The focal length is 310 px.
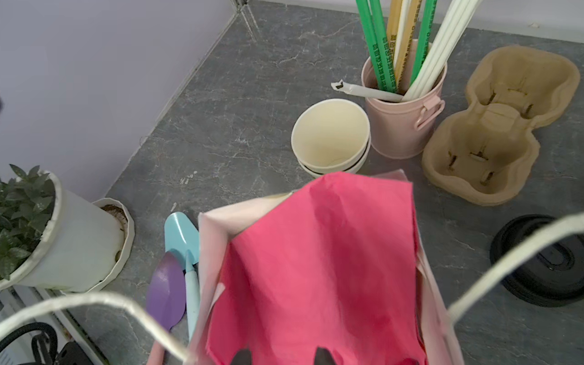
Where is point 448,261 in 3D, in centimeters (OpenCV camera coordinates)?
(18.7, 8.9, 37.1)

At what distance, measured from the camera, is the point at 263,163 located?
514mm

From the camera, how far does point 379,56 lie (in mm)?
387

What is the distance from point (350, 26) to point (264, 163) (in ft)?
0.99

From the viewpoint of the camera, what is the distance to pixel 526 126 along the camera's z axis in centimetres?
36.4

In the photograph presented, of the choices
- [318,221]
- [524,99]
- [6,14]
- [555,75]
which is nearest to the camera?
[318,221]

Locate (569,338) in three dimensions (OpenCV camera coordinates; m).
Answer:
(0.277, 0.147, 0.311)

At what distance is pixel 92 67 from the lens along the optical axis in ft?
1.87

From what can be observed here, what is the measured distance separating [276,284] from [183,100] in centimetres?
56.2

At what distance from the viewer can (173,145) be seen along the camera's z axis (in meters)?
0.60

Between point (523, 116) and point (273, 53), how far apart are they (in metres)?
0.43

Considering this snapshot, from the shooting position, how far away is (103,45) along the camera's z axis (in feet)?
1.88

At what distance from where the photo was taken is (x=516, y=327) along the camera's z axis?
0.33 meters

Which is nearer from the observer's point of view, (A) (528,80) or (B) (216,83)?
(A) (528,80)

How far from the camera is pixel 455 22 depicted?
326mm

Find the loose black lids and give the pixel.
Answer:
(545, 260)

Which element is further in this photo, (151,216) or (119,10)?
(119,10)

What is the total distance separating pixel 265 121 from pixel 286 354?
41.9cm
